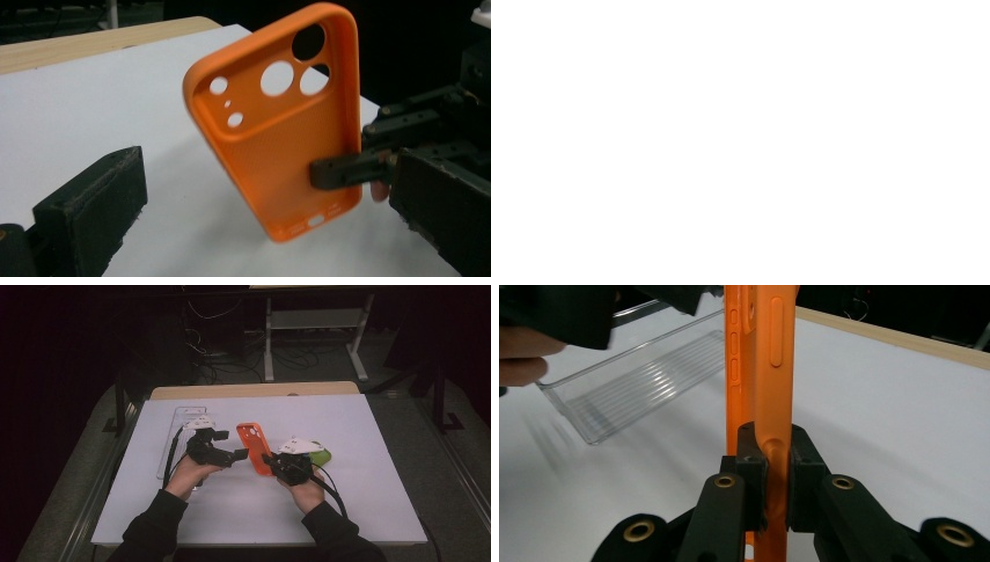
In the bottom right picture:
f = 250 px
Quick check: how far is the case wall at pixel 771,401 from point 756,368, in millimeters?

approx. 11 mm

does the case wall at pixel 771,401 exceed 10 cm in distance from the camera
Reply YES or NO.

NO

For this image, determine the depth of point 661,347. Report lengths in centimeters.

approx. 39 cm

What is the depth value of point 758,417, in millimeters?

approx. 78 mm

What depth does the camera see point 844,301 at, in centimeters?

approx. 136 cm

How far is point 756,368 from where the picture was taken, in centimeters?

approx. 7 cm

